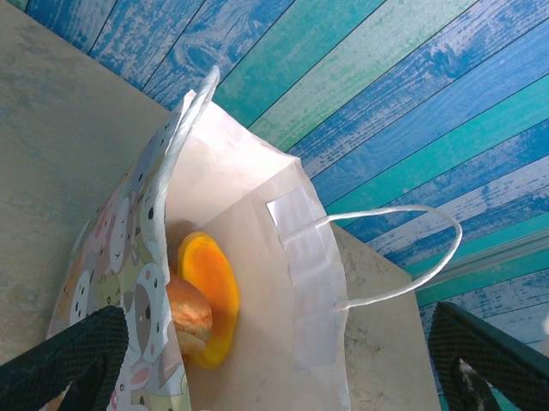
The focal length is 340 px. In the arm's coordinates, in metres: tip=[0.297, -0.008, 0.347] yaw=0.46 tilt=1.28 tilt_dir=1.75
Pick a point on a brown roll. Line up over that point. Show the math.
Brown roll: pixel (190, 312)
Spot straight below the gripper: below the image
Error right in the image ≈ 0.041 m
Error up in the image ≈ 0.054 m
Image right, in the arm's axes = (cos(yaw), sin(yaw)) = (cos(0.46), sin(0.46)) = (0.896, 0.444)
Image up, in the arm's axes = (-sin(yaw), cos(yaw)) = (-0.444, 0.896)
Move = error right × image right + error up × image up = 0.041 × (0.896, 0.444) + 0.054 × (-0.444, 0.896) = (0.013, 0.067) m
New position = tip + move = (0.297, -0.008) + (0.013, 0.067) = (0.310, 0.059) m
Length of the move = √(0.013² + 0.067²) = 0.068 m
Lined up before the move (within 0.02 m)? 0.068 ≥ 0.02, so no
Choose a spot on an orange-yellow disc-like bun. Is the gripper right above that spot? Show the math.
Orange-yellow disc-like bun: pixel (213, 292)
Spot straight below the gripper: below the image
Error right in the image ≈ 0.085 m
Error up in the image ≈ 0.100 m
Image right, in the arm's axes = (cos(yaw), sin(yaw)) = (cos(0.46), sin(0.46)) = (0.896, 0.444)
Image up, in the arm's axes = (-sin(yaw), cos(yaw)) = (-0.444, 0.896)
Move = error right × image right + error up × image up = 0.085 × (0.896, 0.444) + 0.100 × (-0.444, 0.896) = (0.032, 0.127) m
New position = tip + move = (0.297, -0.008) + (0.032, 0.127) = (0.329, 0.119) m
Length of the move = √(0.032² + 0.127²) = 0.131 m
Lined up (within 0.02 m)? 0.131 ≥ 0.02, so no
